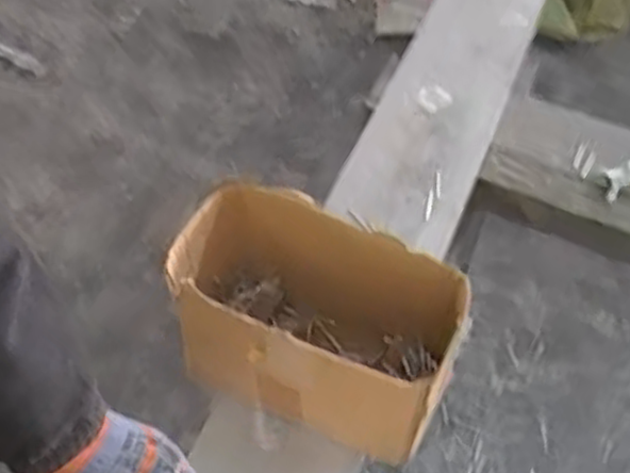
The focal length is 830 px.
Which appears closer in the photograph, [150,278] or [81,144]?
[150,278]

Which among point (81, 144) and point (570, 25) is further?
point (570, 25)

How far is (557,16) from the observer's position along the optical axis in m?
2.127

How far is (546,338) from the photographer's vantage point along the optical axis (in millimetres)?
1614

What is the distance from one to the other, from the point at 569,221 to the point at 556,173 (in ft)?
0.219

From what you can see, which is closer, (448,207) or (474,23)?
(448,207)

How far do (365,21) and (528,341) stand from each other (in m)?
0.941

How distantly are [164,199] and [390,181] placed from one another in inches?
34.97

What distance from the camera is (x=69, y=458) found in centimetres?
50.8

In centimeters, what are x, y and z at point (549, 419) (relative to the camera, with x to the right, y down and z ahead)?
(43.1, 33.4, 147.6)

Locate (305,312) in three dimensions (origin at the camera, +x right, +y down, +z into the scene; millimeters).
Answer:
(-9, 78, 843)

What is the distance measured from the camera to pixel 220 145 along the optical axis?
6.390 ft

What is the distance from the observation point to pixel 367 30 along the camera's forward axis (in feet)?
6.869

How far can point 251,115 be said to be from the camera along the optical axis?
2072 millimetres

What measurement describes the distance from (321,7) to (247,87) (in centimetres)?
29.6

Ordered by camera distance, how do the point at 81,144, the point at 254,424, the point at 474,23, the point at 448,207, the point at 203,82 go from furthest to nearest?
the point at 203,82, the point at 81,144, the point at 474,23, the point at 448,207, the point at 254,424

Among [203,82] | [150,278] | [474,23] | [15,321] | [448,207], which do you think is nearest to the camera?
[15,321]

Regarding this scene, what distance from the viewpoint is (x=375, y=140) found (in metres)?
1.074

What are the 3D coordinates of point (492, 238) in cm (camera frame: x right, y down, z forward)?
(36.1, 0.4, 167.6)

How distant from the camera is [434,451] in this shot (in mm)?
1426

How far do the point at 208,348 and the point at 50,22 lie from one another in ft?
5.377

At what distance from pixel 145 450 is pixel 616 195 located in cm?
73.7

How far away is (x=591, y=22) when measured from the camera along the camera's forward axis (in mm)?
2215
